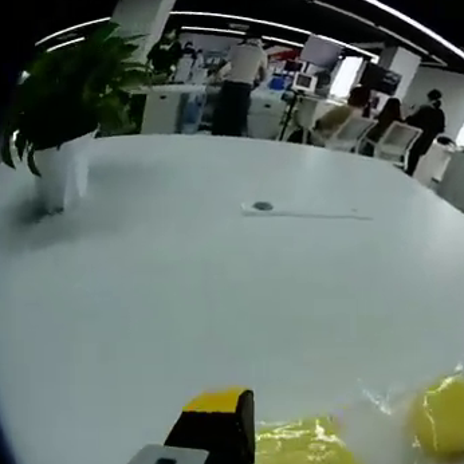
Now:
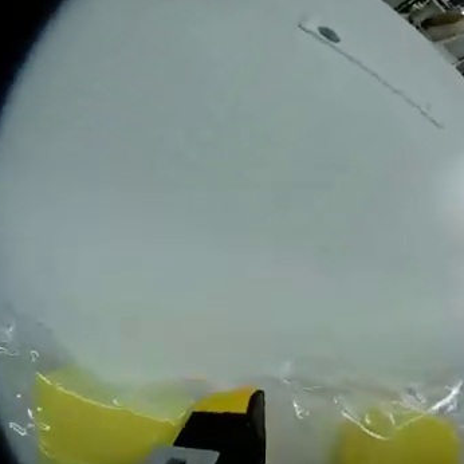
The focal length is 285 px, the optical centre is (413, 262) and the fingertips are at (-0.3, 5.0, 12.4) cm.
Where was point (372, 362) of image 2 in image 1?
[412, 373]
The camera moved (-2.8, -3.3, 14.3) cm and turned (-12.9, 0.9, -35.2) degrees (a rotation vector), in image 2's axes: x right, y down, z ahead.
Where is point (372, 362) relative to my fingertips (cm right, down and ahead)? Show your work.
In image 1: (412, 373)
Lens distortion: small
Corrected for the turn = (412, 373) rotated by (12.9, -0.9, 35.2) degrees = (366, 287)
Shift in y = 287 − 362 = -75 px
Pixels from centre = 287 − 262 = 25 px
Depth = (focal length × move down − pixels from centre × move ahead) / shift = (285 × (-3.3) − 25 × 14.3) / (-75) = (-940.5 − 357.5) / (-75) = -1298 / (-75) = 17.3 cm
Right of the camera ≈ -2.7 cm
Down from the camera ≈ 6.4 cm
From the fingertips = (right, down, depth) − fingertips = (-2.7, 6.4, 17.3) − (-0.3, 5.0, 12.4) = (-2.4, 1.4, 4.9) cm
Between the fingers? no
